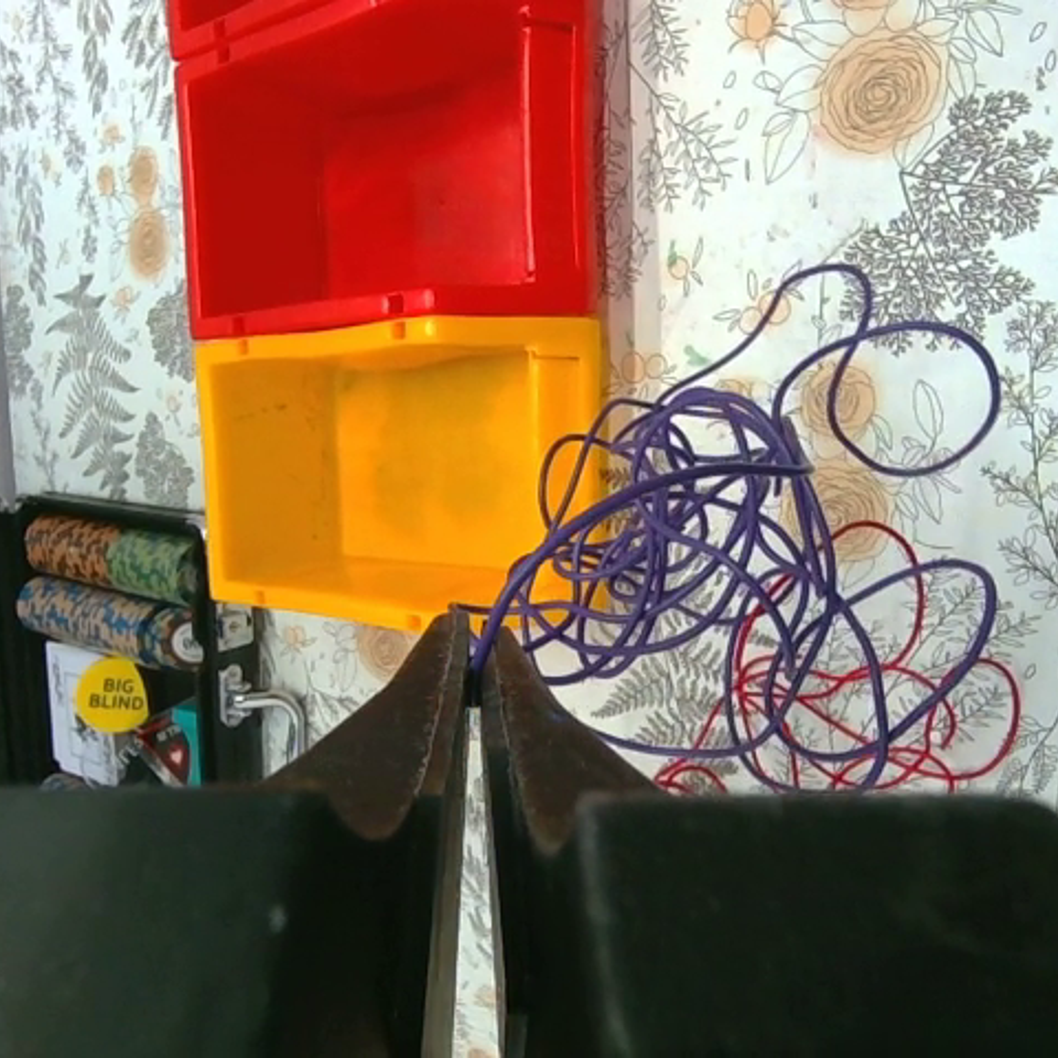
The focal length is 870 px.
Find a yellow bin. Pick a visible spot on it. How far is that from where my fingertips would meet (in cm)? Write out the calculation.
Where the fingertips would meet: pixel (475, 641), depth ≈ 14.9 cm
Yellow bin: pixel (375, 450), depth ≈ 43.9 cm
Ahead = object depth - fingertip depth = 43.9 - 14.9 = 29.0 cm
Right of the fingertips ≈ -5.3 cm
Down from the fingertips ≈ -6.2 cm
Straight-line distance = √(ahead² + right² + down²) = √(29.0² + (-5.3)² + (-6.2)²) = 30.1 cm
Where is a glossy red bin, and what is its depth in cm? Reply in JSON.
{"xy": [391, 153], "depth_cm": 41.0}
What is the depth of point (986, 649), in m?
0.299
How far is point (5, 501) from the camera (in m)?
0.589
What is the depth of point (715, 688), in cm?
35.8
